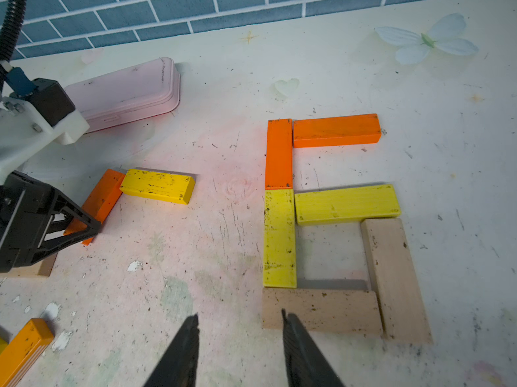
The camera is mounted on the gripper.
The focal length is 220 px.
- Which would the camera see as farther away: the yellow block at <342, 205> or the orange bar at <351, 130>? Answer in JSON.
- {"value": "orange bar"}
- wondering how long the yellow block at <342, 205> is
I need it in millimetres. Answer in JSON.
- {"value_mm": 90}
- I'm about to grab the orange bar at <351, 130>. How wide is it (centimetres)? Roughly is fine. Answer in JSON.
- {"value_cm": 3}
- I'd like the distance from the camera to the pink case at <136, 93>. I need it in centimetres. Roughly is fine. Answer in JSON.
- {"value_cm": 32}
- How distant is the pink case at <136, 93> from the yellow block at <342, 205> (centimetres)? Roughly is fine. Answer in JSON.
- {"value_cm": 31}
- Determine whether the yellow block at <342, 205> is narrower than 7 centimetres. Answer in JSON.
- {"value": true}
